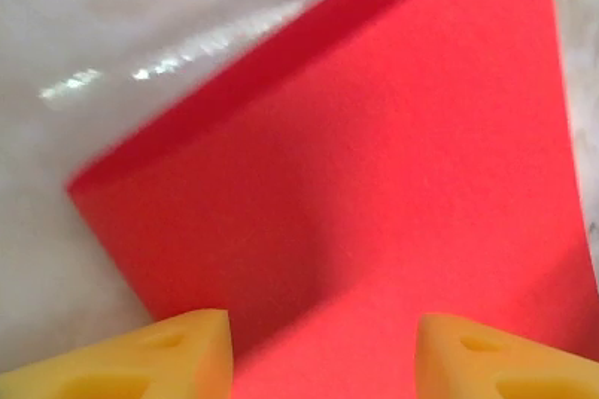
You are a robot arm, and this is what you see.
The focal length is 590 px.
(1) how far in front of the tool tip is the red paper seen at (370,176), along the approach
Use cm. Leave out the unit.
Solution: 3.2
